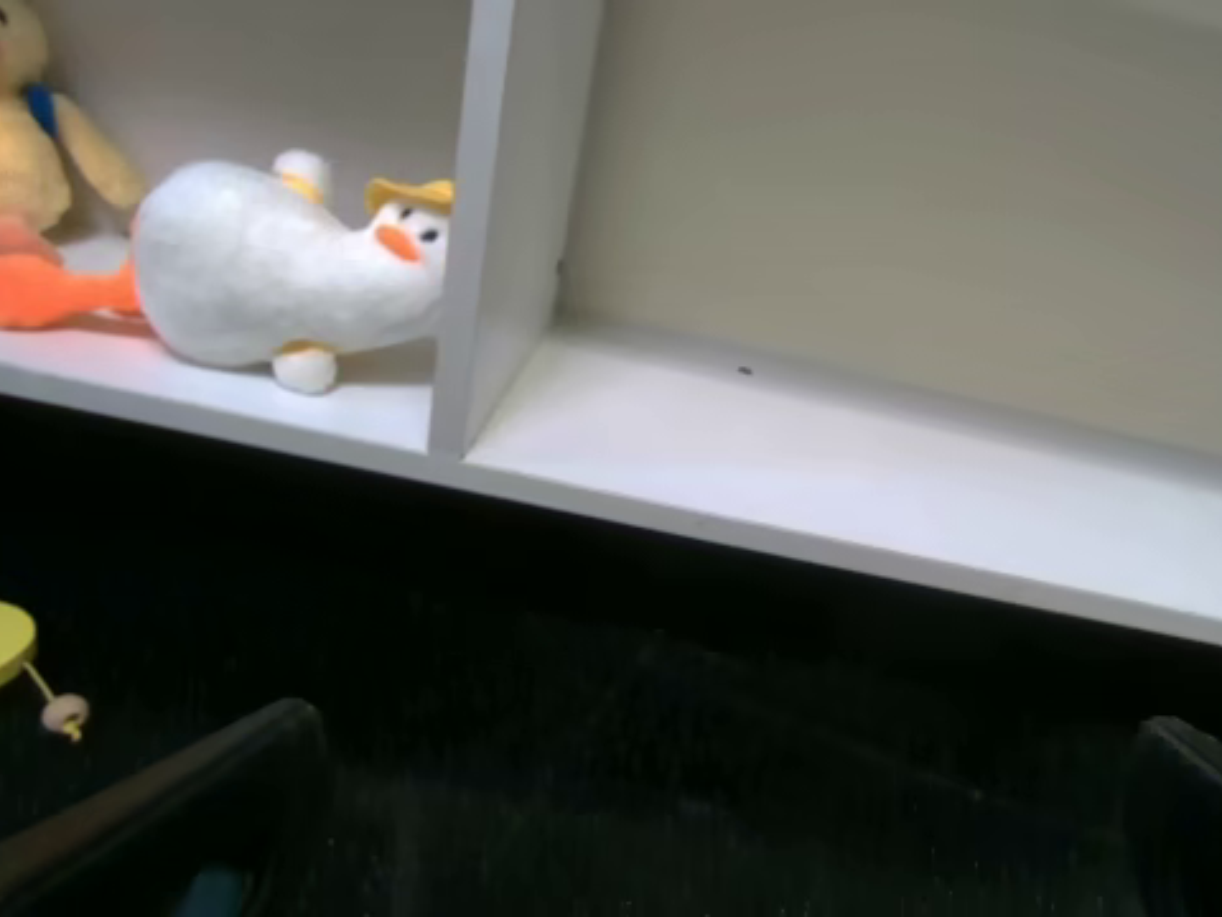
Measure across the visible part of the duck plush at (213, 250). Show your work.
Real size ≈ 7.3 cm
Opposite edges: (192, 360), (231, 165)
Size in pixels = √((231 − 192)² + (360 − 165)²) = 199 px
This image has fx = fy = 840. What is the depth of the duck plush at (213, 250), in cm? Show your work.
Depth = focal length × real size ÷ size in pixels = 840 × 7.3 ÷ 199 = 30.8 cm
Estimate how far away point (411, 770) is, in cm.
28.3
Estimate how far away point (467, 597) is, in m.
0.367
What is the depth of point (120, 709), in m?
0.277
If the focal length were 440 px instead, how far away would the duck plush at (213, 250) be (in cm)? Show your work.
Depth = focal length × real size ÷ size in pixels = 440 × 7.3 ÷ 199 = 16.1 cm
